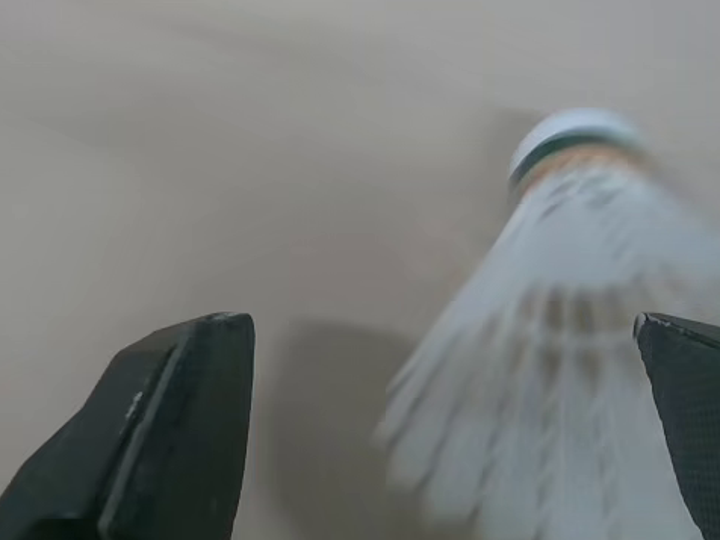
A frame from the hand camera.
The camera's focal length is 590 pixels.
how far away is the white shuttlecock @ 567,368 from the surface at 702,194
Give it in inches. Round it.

2in.

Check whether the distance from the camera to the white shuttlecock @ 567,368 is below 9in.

Yes.

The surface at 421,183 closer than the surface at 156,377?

No.

